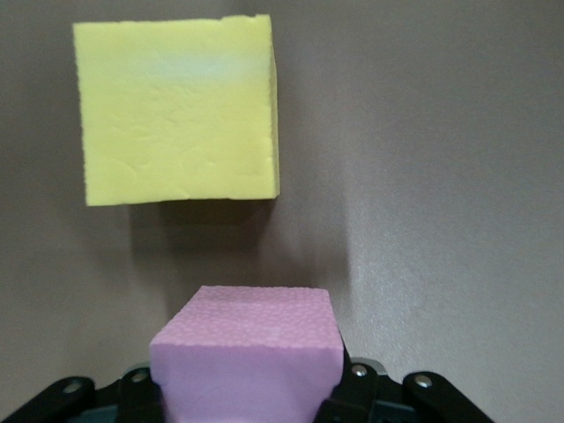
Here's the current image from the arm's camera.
From the camera, how far is pixel (514, 112)? Answer: 16.4 centimetres
Give me the depth of pixel (507, 287). Answer: 17.0 centimetres
Work out how far the yellow block seen at (177, 109) is from the camera's viewpoint. Answer: 10.8 centimetres
The pink block seen at (248, 348) nearer to the lens than pixel (518, 115)? Answer yes or no. Answer: yes
How far does pixel (171, 80) lie from the point of view of this shot? Answer: 10.8 centimetres
Determine whether pixel (485, 44) is positioned at a distance of less than 30 centimetres from the camera. Answer yes or no. Answer: yes
